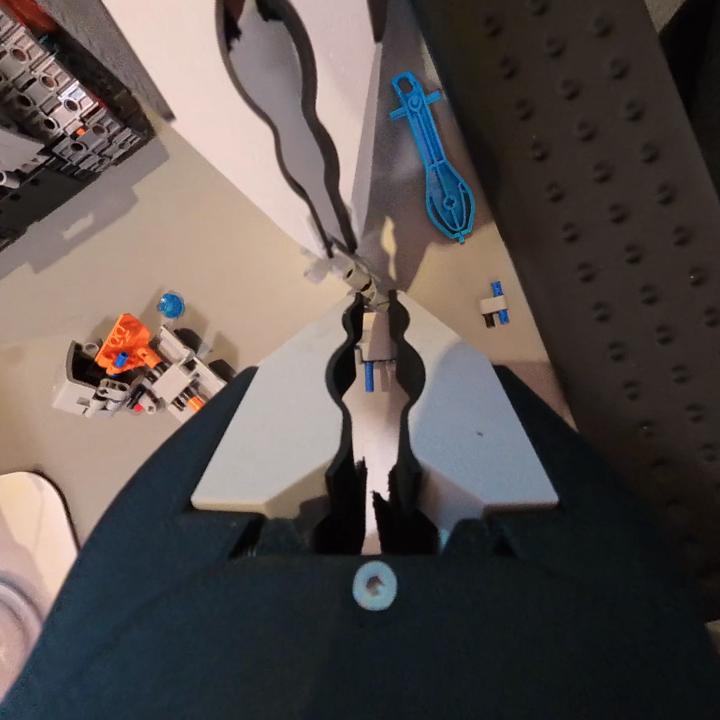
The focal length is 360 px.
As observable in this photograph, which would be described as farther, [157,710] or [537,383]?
[537,383]

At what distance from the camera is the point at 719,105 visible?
0.592ft

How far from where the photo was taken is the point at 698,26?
0.616 feet

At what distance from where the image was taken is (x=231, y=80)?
0.303ft

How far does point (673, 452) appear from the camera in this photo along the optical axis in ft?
0.601

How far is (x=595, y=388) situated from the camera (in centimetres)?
18.7

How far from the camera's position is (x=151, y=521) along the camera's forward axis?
0.213 feet

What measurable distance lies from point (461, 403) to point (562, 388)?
0.152 metres

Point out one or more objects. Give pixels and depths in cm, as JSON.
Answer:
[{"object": "blue pin", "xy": [369, 378], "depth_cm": 19.9}, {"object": "tracked model", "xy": [15, 110], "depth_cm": 18.1}]

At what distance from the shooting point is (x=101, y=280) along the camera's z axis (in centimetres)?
24.8

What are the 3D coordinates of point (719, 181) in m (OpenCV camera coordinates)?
(0.215, -0.107, 0.197)

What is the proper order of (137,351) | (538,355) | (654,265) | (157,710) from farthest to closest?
(137,351), (538,355), (654,265), (157,710)

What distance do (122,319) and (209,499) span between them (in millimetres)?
190

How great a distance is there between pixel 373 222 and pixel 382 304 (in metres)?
0.090

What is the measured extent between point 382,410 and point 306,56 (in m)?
0.177

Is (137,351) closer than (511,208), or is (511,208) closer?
(511,208)

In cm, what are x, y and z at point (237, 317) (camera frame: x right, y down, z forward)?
(-7.7, -2.9, 23.5)

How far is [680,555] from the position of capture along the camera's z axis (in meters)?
0.191
